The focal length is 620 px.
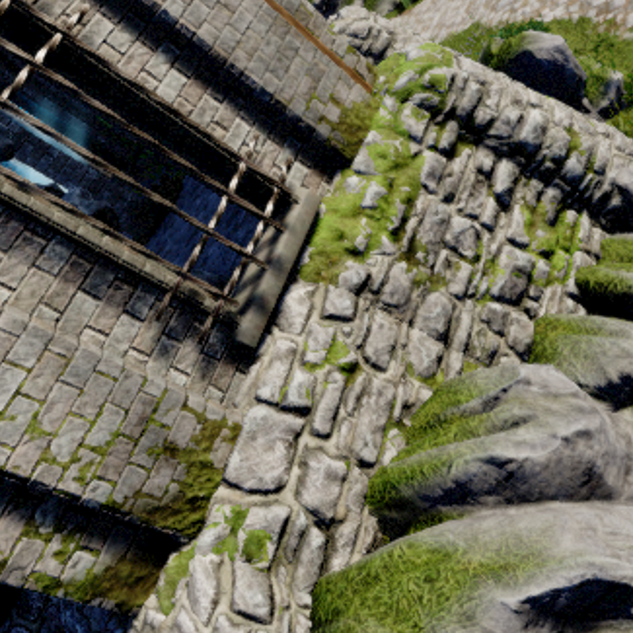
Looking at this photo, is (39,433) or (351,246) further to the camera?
(351,246)

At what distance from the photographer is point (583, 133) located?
7616 millimetres

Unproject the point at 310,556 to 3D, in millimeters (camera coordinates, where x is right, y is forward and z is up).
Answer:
(11, 5494, -1859)

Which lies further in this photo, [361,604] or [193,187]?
[193,187]

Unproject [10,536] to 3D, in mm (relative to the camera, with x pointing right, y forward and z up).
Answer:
(-2009, 4990, -1419)

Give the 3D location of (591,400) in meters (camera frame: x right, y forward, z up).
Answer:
(2.70, 5.98, -0.81)

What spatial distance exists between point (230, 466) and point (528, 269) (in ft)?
13.1

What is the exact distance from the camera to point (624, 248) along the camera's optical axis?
24.7 ft

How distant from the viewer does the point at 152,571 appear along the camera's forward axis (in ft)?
18.0

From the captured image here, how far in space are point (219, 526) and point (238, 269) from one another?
2063 mm

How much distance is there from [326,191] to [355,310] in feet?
4.69

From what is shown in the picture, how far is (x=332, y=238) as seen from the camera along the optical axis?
646 centimetres

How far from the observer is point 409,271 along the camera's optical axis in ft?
21.6

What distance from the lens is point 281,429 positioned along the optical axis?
18.7 feet

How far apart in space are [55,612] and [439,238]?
5481 millimetres

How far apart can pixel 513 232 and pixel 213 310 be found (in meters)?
3.70

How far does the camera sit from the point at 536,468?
550 centimetres

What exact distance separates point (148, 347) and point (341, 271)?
190cm

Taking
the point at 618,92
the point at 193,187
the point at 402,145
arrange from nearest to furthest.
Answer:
1. the point at 402,145
2. the point at 618,92
3. the point at 193,187

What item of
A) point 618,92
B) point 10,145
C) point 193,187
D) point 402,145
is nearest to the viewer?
point 402,145

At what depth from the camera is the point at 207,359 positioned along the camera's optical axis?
19.3 feet

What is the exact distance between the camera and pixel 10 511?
500 cm

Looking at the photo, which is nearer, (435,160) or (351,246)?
(351,246)
